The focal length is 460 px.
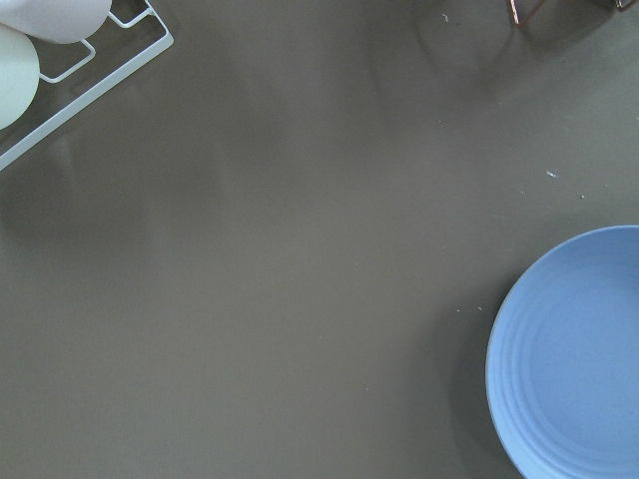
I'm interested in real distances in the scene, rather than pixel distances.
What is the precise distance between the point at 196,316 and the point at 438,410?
20.7 cm

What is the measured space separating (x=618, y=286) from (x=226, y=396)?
324mm

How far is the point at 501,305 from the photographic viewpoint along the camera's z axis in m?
0.344

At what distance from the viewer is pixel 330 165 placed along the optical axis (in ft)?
1.244

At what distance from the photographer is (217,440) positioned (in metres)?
0.366

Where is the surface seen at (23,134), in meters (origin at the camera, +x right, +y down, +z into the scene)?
(-0.242, -0.088, 0.378)

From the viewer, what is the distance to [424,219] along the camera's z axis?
1.238 feet

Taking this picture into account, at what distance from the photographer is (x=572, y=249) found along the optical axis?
35.1 cm

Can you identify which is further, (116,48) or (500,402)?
(116,48)

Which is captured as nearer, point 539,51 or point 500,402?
point 500,402

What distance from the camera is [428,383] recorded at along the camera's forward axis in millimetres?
370

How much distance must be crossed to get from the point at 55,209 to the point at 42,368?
0.128 metres

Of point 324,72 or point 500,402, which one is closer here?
point 500,402

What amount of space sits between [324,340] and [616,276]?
9.32 inches

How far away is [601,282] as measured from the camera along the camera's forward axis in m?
0.369

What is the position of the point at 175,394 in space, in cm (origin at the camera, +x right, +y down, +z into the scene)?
(-11.5, 12.1, 36.8)

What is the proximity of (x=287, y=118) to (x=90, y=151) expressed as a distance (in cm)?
16.3

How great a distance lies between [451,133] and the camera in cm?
38.1

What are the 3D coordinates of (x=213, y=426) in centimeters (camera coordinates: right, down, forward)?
(-8.4, 14.6, 36.7)

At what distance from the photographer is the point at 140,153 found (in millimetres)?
379

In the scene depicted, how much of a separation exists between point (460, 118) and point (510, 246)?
0.113 metres
